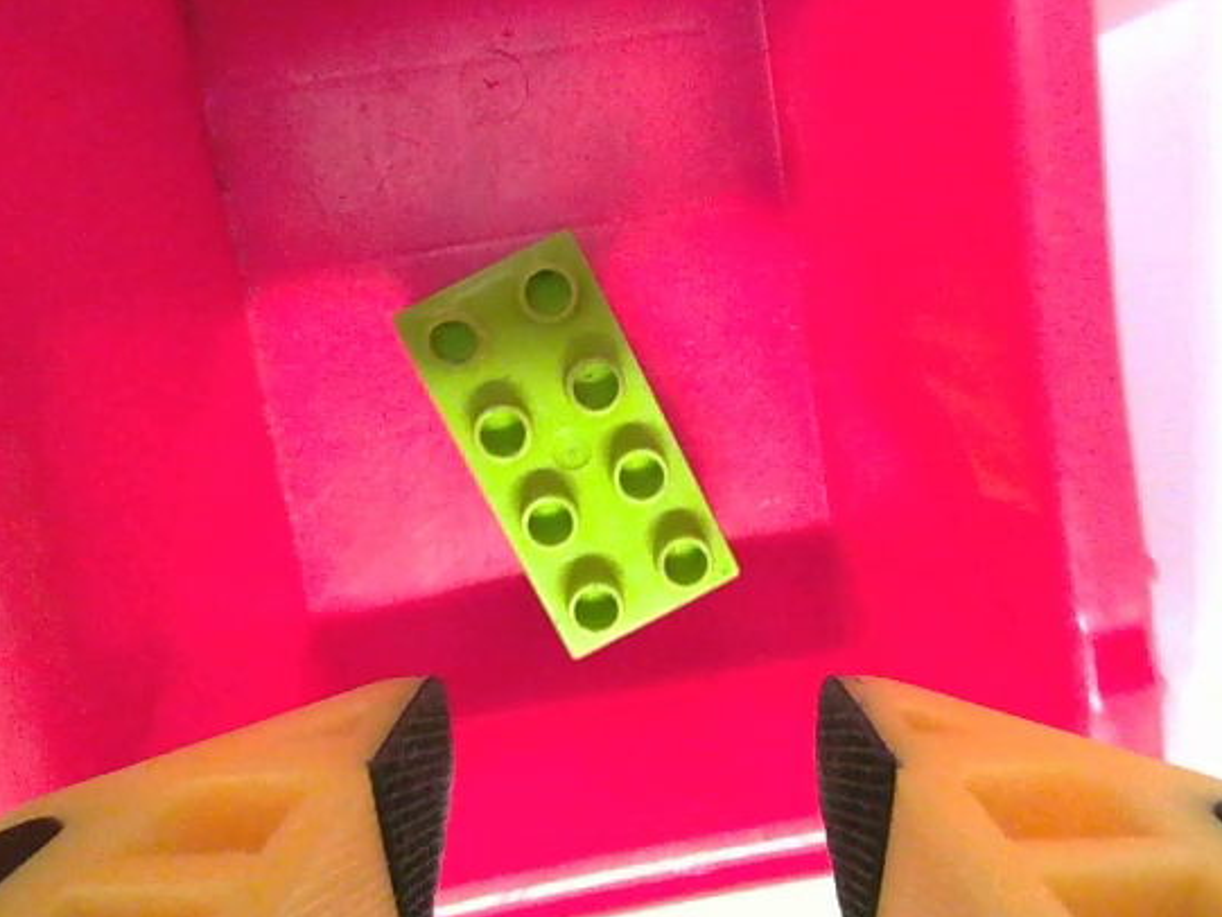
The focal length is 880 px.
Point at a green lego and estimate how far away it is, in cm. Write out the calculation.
Position in the image: (527, 367)
Opposite edges: (479, 272), (653, 619)
Apparent span = √((653 − 479)² + (619 − 272)²) = 388 px
Real span ≈ 6.3 cm
Depth = focal length × real span / apparent span = 880 × 6.3 / 388 = 14.3 cm
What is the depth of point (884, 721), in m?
0.08
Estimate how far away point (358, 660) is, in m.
0.16
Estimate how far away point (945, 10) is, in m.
0.10
